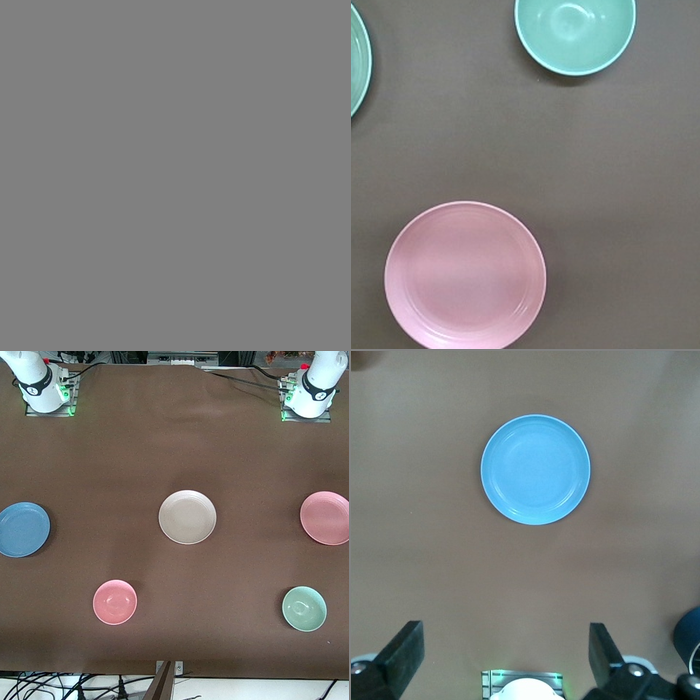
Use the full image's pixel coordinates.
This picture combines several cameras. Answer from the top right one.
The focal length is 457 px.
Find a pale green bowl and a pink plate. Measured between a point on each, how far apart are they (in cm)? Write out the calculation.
Pale green bowl: pixel (575, 10), depth ≈ 53.9 cm
Pink plate: pixel (464, 276), depth ≈ 58.4 cm
Gap across the image ≈ 35.1 cm
Depth gap = 58.4 - 53.9 = 4.5 cm
Total distance = √(gap across the image² + depth gap²) = √(35.1² + 4.5²) = 35.4 cm
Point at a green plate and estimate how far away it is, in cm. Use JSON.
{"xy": [358, 44], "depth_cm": 53.8}
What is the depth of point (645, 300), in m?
0.598
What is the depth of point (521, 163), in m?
0.573
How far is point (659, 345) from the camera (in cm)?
60.5
